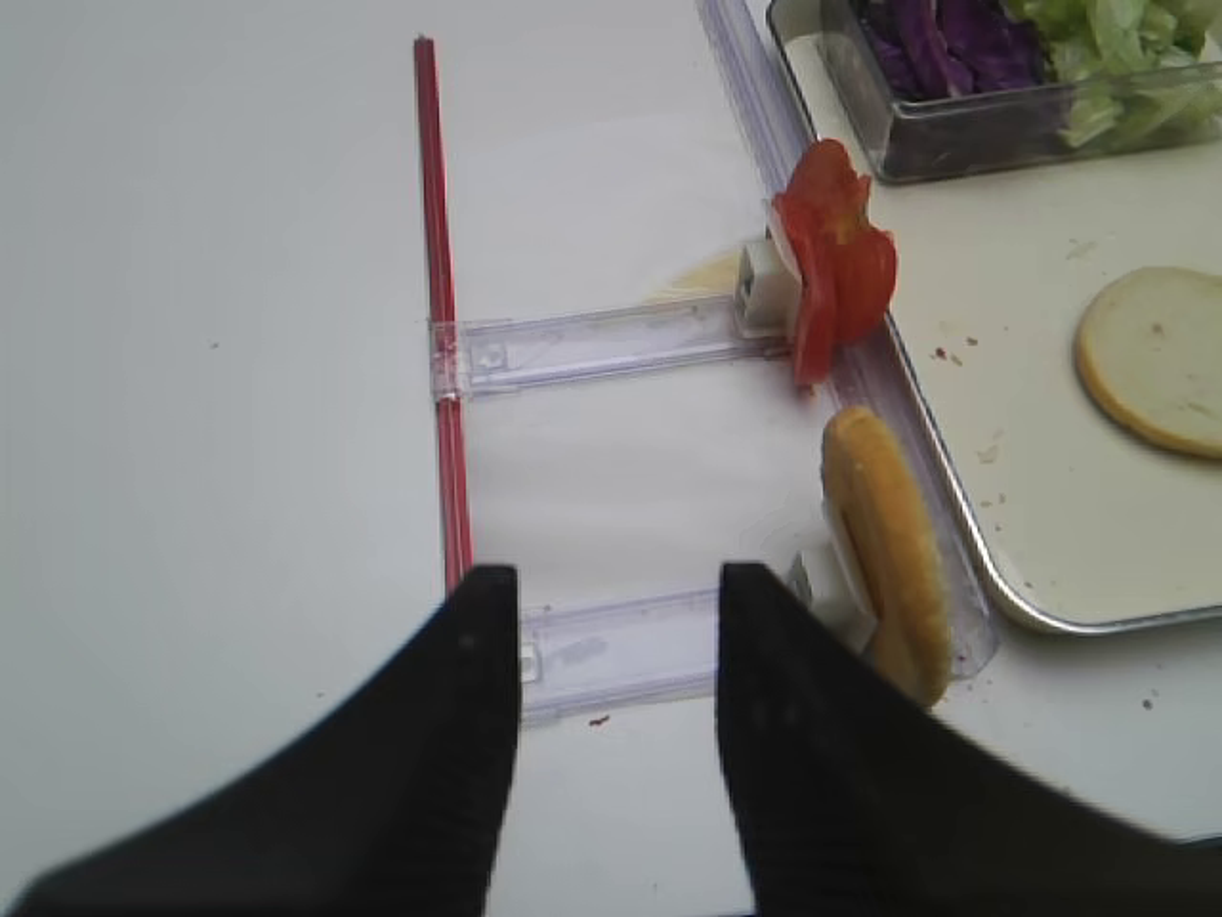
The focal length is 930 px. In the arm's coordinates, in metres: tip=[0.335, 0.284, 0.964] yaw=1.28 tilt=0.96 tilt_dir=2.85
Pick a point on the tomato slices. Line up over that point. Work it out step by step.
Tomato slices: at (835, 277)
Where the gripper would land: (618, 870)
Error right in the image ≈ 0.089 m
Error up in the image ≈ 0.204 m
Image right, in the arm's axes = (cos(yaw), sin(yaw)) = (cos(1.28), sin(1.28)) = (0.287, 0.958)
Image up, in the arm's axes = (-sin(yaw), cos(yaw)) = (-0.958, 0.287)
Move = error right * image right + error up * image up = 0.089 * (0.287, 0.958) + 0.204 * (-0.958, 0.287) = (-0.170, 0.144) m
New position = tip + move = (0.335, 0.284) + (-0.170, 0.144) = (0.165, 0.428) m
Length of the move = sqrt((-0.170)^2 + 0.144^2) = 0.223 m
Lined up to begin with (within 0.02 m)? 0.223 >= 0.02, so no
